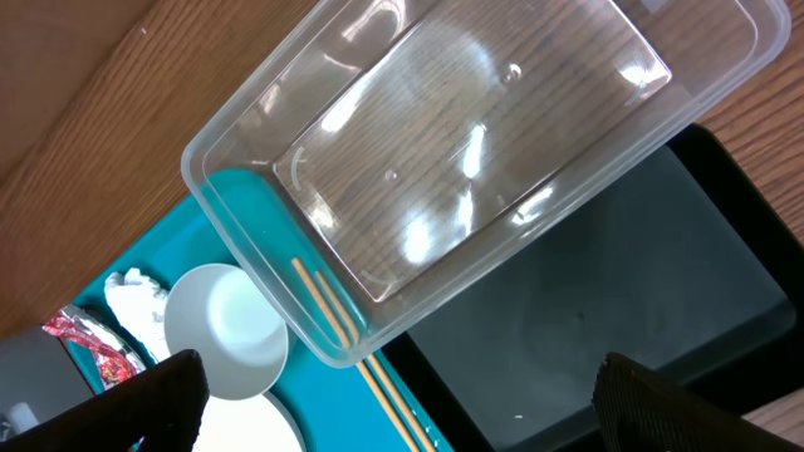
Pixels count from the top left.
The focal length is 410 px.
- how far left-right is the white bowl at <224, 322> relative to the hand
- Left: 16.4 centimetres.
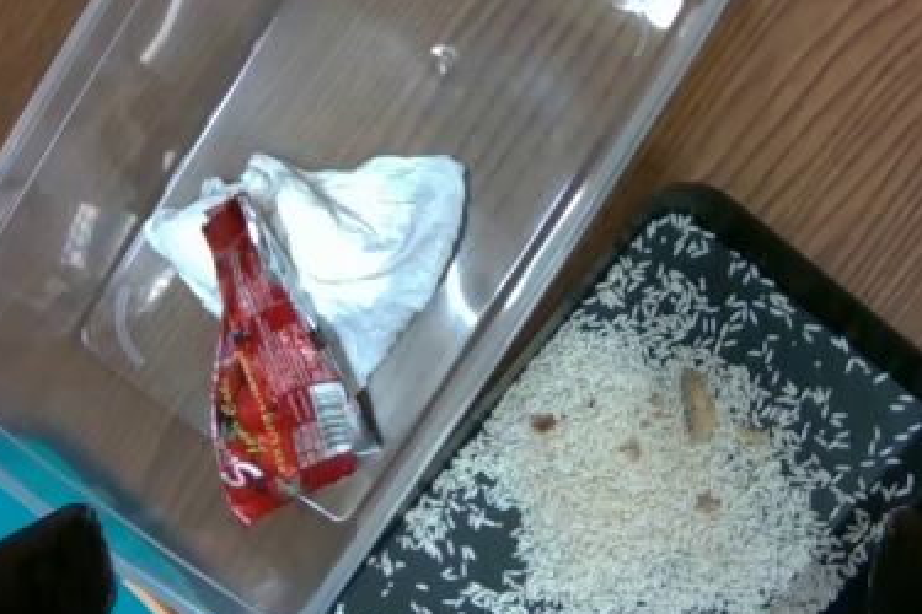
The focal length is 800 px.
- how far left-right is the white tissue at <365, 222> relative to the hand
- Left: 5.5 centimetres.
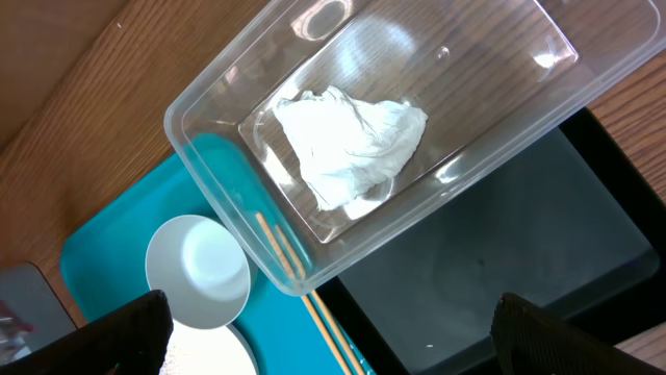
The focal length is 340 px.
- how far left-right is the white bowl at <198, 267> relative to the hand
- Left: 15.3 centimetres.
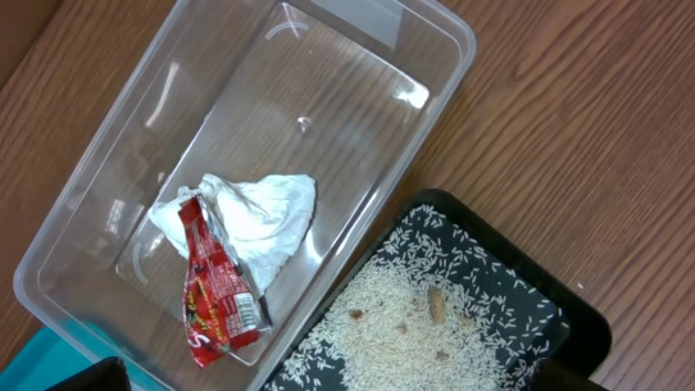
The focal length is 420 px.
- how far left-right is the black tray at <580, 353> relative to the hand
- Right: 19.7 centimetres.
